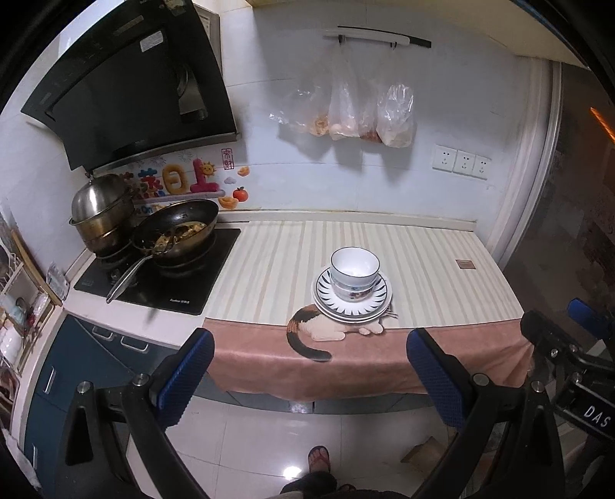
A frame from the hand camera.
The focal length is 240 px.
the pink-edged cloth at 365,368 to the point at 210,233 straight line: 57 cm.
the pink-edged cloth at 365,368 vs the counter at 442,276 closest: The pink-edged cloth.
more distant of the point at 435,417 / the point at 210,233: The point at 435,417.
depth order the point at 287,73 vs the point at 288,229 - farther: The point at 288,229.
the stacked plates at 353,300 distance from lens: 55 cm.
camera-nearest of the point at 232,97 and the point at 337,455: The point at 232,97.
